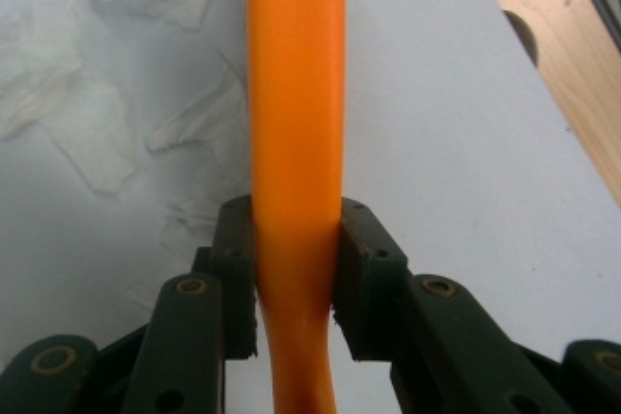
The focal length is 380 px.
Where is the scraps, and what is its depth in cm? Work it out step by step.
Pixel: (66, 111)
Opposite edges: (2, 135), (104, 81)
Size in pixels = sqrt((104 - 2)^2 + (135 - 81)^2) = 115 px
Actual size ≈ 4.0 cm
Depth = focal length * actual size / size in pixels = 380 * 4.0 / 115 = 13.2 cm
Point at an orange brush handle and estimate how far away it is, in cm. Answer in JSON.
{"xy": [297, 104], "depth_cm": 8.4}
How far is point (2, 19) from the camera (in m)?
0.13
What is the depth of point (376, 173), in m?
0.17
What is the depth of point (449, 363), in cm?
5.3
